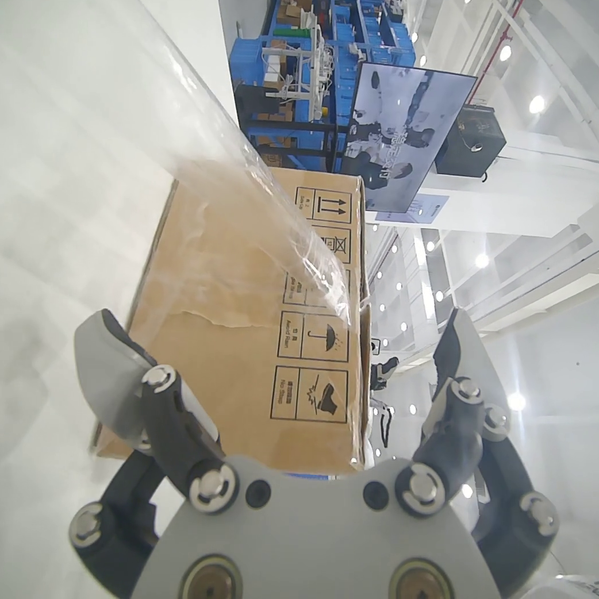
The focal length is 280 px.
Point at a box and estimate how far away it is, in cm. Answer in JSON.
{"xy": [292, 410], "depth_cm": 17.2}
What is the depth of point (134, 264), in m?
0.183
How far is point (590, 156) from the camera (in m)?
3.192
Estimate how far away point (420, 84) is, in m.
1.785
